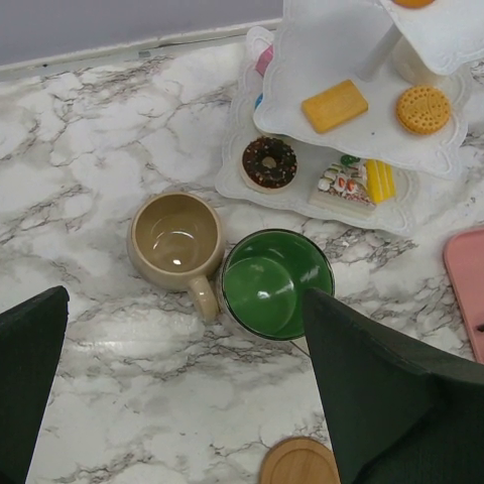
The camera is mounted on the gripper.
Operator: Counting everything to the gripper's right as seen by the camera, is the cookie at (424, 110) one of the things counted? Return JSON.
Robot: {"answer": "yes"}
Operator: If a finger tracing straight across the picture must touch the beige mug at (174, 241) before the green-inside mug at (269, 269), does it start from the left or right? Return JSON.
Robot: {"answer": "left"}
Operator: If you read the photo like a line of English text, does the cookie come before or after the middle? Return JSON.
Robot: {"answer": "after"}
Operator: If the donut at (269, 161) were packed so it is in the same image column as the beige mug at (174, 241), would that mean pushing it right? Return JSON.
Robot: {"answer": "no"}
Operator: From the camera's view, if the gripper moved a little rightward, would the space between it and the donut get larger or smaller? Return JSON.
Robot: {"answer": "smaller"}
Operator: Printing this photo line by line beginning at the top, would the beige mug at (174, 241) start printing earlier than the donut? Return JSON.
Robot: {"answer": "no"}
